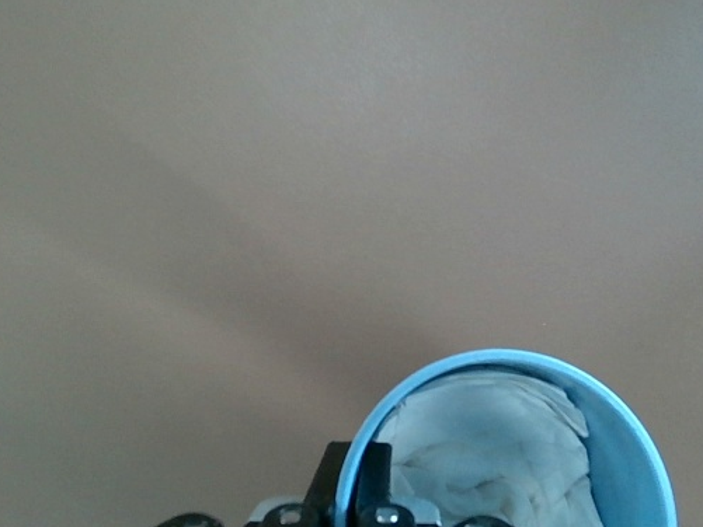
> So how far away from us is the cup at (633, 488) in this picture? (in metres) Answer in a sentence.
Seen from the camera, the cup at (633, 488) lies at a depth of 0.136 m.
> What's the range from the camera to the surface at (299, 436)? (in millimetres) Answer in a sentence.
The surface at (299, 436) appears at a camera distance of 379 mm.
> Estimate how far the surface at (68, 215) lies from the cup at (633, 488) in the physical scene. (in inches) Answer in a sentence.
The cup at (633, 488) and the surface at (68, 215) are 14.3 in apart.
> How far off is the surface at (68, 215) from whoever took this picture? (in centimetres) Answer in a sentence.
Measured from the camera, the surface at (68, 215) is 37.2 cm away.
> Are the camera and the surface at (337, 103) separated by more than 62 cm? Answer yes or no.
no
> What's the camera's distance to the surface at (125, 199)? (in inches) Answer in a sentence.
The depth of the surface at (125, 199) is 14.5 in.
